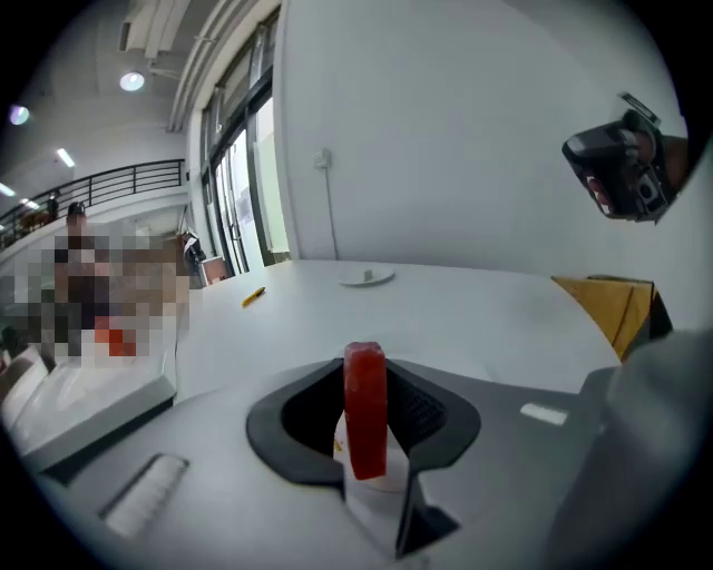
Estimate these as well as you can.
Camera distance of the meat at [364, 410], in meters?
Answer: The meat at [364, 410] has a depth from the camera of 0.071 m.
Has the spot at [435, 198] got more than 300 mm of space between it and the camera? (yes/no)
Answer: yes
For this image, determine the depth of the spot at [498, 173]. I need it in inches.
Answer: The z-distance from the camera to the spot at [498, 173] is 15.1 in.
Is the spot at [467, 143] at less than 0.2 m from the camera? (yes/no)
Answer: no
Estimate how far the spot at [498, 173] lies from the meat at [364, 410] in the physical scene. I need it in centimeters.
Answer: As the crow flies, the meat at [364, 410] to the spot at [498, 173] is 68.3 cm.
